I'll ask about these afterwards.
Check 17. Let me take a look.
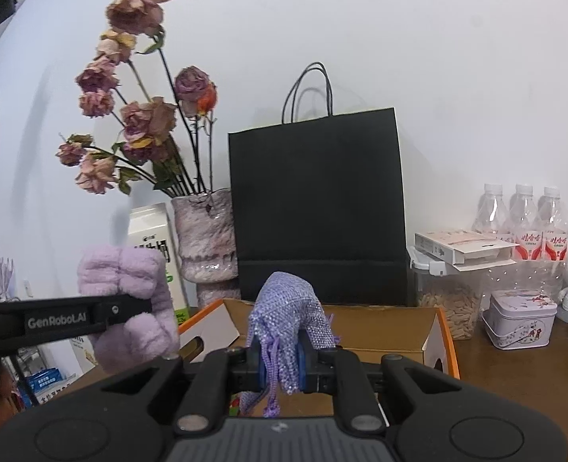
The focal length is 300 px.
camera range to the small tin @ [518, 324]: 29.4 centimetres
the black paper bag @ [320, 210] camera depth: 39.9 centimetres
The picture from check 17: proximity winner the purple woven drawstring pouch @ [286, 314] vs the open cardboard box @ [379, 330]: The purple woven drawstring pouch
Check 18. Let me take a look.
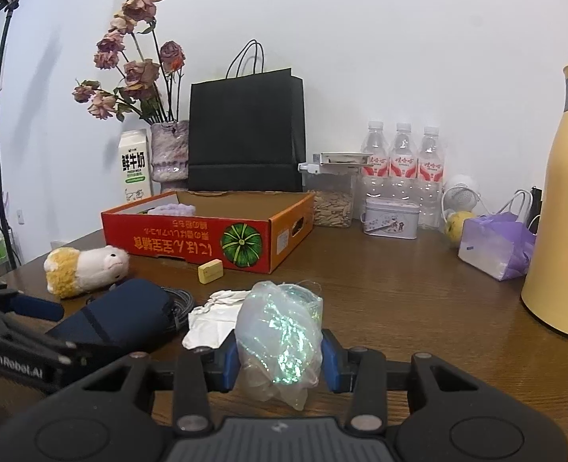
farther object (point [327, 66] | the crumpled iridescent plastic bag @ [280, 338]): Point [327, 66]
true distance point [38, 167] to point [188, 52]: 95.2 centimetres
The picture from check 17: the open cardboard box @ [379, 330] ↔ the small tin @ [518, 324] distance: 20.7 centimetres
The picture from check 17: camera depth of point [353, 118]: 35.8 centimetres
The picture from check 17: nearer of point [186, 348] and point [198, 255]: Point [186, 348]
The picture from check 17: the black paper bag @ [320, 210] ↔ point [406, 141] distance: 20.0 centimetres
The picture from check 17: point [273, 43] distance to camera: 47.9 centimetres
